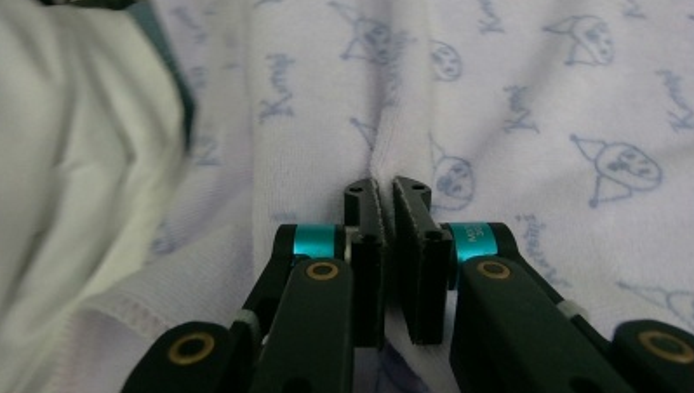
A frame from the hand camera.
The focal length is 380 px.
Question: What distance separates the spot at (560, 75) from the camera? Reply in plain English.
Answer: The depth is 7.5 inches.

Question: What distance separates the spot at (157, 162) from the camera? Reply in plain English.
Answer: The depth is 8.7 inches.

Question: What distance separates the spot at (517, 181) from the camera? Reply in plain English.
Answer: The depth is 6.7 inches.

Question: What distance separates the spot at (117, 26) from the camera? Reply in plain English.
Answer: The depth is 11.3 inches.

